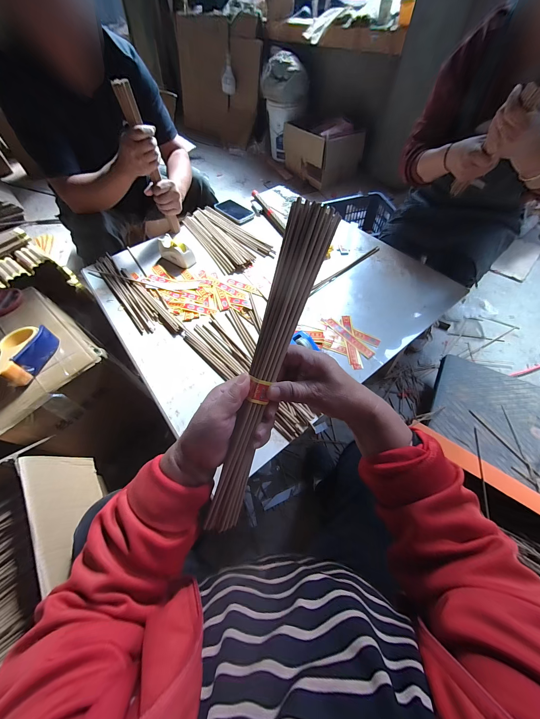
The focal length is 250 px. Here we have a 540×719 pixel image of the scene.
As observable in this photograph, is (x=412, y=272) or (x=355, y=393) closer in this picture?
(x=355, y=393)

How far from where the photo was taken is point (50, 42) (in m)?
0.606

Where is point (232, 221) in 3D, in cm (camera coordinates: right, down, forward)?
(-12.9, -47.0, 85.3)

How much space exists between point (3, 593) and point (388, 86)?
8.357ft

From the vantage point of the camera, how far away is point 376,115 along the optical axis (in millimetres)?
1567

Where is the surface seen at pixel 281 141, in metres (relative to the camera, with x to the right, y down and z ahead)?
(0.086, -1.652, 1.899)

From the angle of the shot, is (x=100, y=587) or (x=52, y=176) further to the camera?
(x=52, y=176)

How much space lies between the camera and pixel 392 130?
1.555 m

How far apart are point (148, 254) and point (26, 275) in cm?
65.0

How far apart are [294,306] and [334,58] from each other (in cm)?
221.6

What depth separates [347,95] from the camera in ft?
5.230

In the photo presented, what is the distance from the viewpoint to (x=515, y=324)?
1.093 m

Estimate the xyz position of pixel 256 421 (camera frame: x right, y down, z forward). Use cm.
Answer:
(-1.4, 6.6, 26.6)

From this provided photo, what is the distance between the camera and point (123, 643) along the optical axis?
8.19 inches

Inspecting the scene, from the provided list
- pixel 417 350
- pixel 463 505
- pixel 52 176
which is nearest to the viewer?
pixel 463 505

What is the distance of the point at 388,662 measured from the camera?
0.560 feet

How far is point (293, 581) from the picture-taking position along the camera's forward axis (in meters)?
0.240

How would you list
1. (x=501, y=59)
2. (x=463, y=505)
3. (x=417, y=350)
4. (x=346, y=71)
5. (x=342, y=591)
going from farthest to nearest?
(x=346, y=71), (x=417, y=350), (x=501, y=59), (x=463, y=505), (x=342, y=591)

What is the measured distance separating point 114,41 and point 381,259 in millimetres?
947

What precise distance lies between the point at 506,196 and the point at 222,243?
2.734 ft

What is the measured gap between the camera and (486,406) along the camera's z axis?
812 mm

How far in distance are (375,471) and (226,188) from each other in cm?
218.5

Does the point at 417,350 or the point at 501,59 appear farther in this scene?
the point at 417,350
